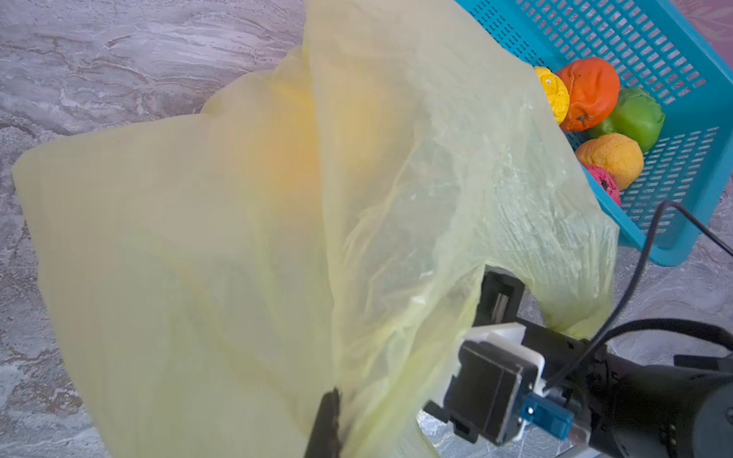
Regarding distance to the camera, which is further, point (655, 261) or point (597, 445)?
point (655, 261)

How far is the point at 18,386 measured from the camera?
223 mm

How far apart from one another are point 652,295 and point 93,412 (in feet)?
1.954

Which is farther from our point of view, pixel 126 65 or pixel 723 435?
pixel 126 65

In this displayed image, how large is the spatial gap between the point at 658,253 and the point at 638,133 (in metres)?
0.169

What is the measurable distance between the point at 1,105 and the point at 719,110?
733 millimetres

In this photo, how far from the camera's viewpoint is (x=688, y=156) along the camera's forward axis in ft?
1.242

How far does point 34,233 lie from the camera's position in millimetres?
242

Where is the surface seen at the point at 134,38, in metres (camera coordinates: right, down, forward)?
(-0.230, -0.176, 0.298)

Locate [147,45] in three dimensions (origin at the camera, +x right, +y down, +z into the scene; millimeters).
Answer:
(-218, -171, 301)

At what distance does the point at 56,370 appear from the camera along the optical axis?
0.231 m

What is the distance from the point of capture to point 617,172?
0.376 meters

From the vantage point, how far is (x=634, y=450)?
0.547 feet

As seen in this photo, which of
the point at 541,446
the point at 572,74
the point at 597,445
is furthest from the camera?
the point at 572,74

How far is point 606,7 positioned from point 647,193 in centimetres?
21.2

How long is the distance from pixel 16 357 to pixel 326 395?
0.294 metres

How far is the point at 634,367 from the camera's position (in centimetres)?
18.6

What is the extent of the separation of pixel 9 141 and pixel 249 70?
21.6 centimetres

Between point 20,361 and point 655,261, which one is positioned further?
point 655,261

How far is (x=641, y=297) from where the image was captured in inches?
16.64

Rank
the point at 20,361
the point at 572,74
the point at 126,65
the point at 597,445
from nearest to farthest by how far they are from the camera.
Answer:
1. the point at 597,445
2. the point at 20,361
3. the point at 126,65
4. the point at 572,74

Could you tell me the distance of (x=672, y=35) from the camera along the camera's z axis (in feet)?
1.265

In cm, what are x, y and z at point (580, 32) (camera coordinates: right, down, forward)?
(27.0, -23.5, 42.8)
